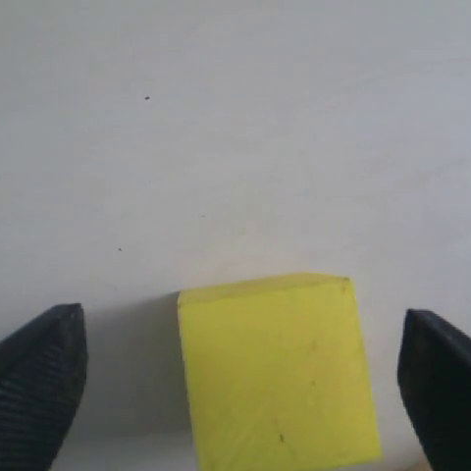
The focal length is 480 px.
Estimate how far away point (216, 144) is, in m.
0.224
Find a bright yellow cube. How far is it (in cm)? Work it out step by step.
Position in the image: (276, 358)
Opposite edges: (189, 389), (366, 363)
Span in pixels = √((366 − 189)² + (389 − 363)²) = 179 px
True span ≈ 6.0 cm
Distance from the camera = focal length × true span ÷ span in pixels = 480 × 6.0 ÷ 179 = 16.1 cm
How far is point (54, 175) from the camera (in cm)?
21.4
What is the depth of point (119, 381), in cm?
20.9
